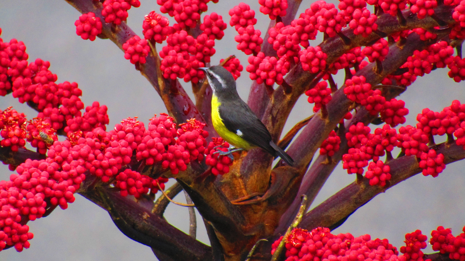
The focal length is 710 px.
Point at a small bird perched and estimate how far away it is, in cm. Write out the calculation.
Position in the image: (237, 116)
Edge pixels: (202, 67), (289, 165)
Span in the image = sqrt((289 - 202)**2 + (165 - 67)**2) = 131 px
Real span ~ 10.6 cm
Depth = focal length * real span / span in the image = 710 * 10.6 / 131 = 57.5 cm
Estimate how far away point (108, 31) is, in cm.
55.0
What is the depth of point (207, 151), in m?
0.507
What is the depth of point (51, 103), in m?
0.548
